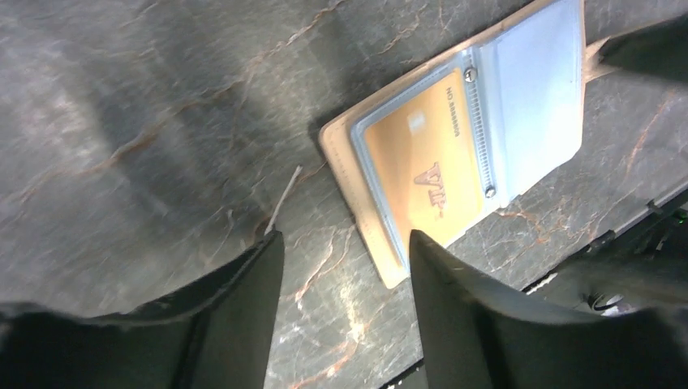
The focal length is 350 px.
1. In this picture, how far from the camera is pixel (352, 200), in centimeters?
The camera is 15.6 cm from pixel (352, 200).
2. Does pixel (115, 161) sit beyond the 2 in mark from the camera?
Yes
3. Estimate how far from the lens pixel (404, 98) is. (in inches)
The camera is 5.8 in from pixel (404, 98).
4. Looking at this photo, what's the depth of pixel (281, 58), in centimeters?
Its depth is about 12.6 cm.
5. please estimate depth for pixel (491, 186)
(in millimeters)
Looks like 195 mm.
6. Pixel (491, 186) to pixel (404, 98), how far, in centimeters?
Approximately 8.2 cm.
